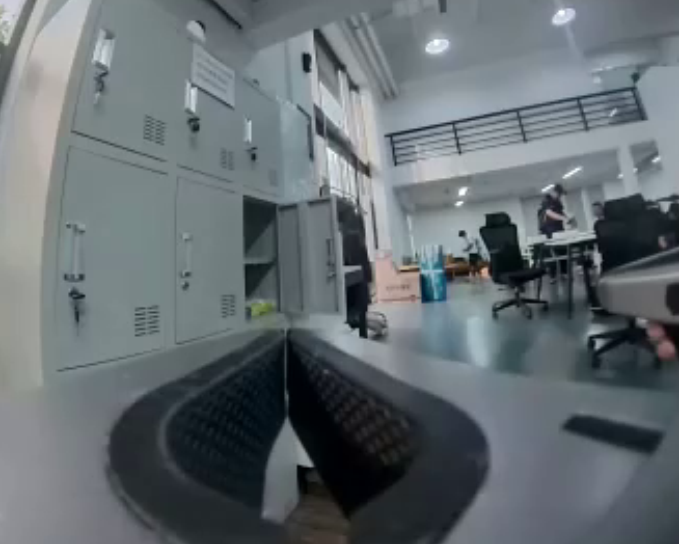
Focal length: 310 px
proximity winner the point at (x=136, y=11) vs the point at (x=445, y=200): The point at (x=136, y=11)
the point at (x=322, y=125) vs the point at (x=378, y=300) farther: The point at (x=378, y=300)
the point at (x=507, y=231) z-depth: 375 cm
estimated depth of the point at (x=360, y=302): 254 cm
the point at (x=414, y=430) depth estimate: 7 cm
